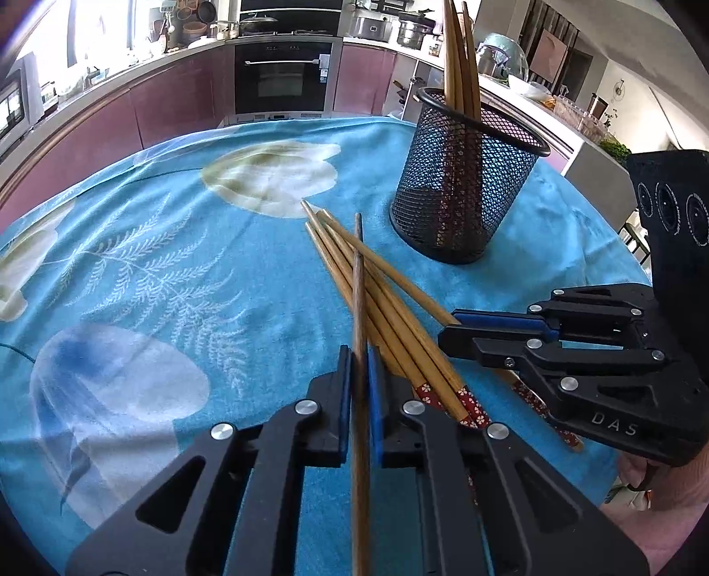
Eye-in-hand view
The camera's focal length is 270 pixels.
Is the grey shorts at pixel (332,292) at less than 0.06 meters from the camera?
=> No grey shorts in view, so I can't say.
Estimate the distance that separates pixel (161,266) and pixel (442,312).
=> Around 0.171 meters.
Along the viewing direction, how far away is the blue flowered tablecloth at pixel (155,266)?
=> Around 0.139 meters.
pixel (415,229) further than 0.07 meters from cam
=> Yes.
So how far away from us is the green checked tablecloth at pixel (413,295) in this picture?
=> I don't see any green checked tablecloth in this image.
